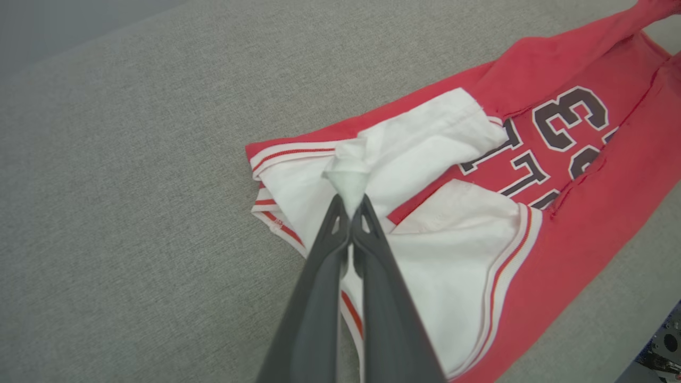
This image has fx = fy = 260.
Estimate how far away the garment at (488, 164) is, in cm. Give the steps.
True size ≈ 20.0 cm
Endpoints: (454, 75), (550, 323)
Size in the image = sqrt((550 - 454)^2 + (323 - 75)^2) = 266 px
Distance = focal length * true size / size in the image = 260 * 20.0 / 266 = 19.5 cm
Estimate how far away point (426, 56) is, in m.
0.232
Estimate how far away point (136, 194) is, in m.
0.178
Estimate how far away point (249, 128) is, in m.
0.199
